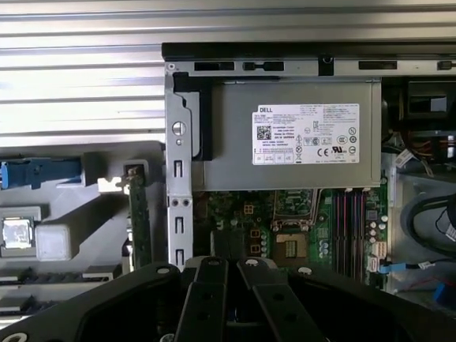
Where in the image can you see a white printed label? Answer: x=305, y=133
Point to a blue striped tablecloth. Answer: I can't answer that: there isn't a blue striped tablecloth in the photo.
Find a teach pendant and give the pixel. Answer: This image doesn't seem to have a teach pendant in it.
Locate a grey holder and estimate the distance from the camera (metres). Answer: x=69, y=191, 0.37 m
